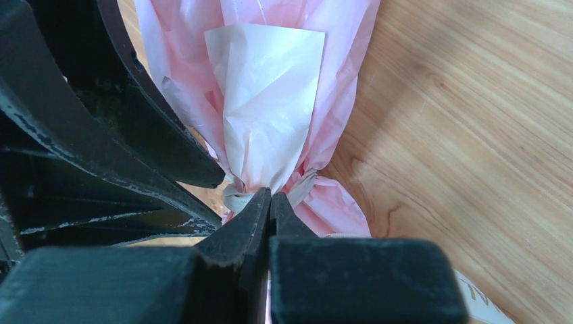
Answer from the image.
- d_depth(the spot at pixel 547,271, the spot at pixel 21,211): 4.5 cm.
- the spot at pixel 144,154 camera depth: 14.7 cm.
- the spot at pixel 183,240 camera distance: 25.4 cm.
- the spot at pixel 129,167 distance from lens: 10.3 cm.
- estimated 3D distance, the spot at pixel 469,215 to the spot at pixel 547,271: 4.1 cm.
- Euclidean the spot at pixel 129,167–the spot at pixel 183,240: 16.9 cm.
